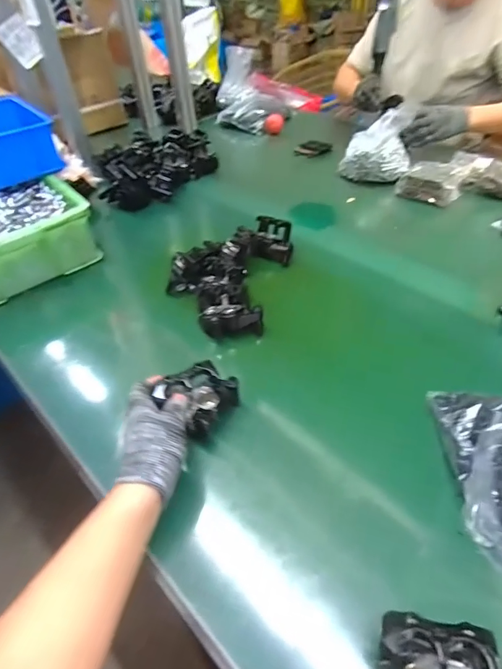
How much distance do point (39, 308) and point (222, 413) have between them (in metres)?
0.490

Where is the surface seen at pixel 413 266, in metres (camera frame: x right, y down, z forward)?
(0.407, -0.170, 0.998)

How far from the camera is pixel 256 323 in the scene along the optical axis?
2.036ft

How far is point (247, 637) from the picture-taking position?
0.359 meters

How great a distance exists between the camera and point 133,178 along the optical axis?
0.924 meters

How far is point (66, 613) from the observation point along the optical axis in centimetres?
32.4

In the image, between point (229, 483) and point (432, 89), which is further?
point (432, 89)

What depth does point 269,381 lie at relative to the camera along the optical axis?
0.997m

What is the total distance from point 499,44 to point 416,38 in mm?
224

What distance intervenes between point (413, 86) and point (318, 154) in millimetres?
428

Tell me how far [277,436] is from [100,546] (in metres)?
0.721

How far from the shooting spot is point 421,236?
0.967 meters

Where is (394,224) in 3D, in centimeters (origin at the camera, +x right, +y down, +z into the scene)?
(35.2, -26.9, 97.4)

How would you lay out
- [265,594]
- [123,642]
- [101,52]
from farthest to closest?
[101,52] → [265,594] → [123,642]

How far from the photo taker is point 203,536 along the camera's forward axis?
1.015 metres

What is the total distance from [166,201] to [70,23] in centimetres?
56.1

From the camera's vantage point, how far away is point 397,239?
986 mm

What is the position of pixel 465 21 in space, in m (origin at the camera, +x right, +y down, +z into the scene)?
(0.555, -0.811, 1.030)

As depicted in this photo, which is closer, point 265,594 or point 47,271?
point 47,271

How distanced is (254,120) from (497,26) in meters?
0.666

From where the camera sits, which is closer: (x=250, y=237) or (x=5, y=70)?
(x=250, y=237)

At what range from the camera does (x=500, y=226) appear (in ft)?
2.579

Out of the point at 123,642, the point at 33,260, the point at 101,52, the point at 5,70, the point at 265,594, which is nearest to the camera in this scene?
the point at 33,260
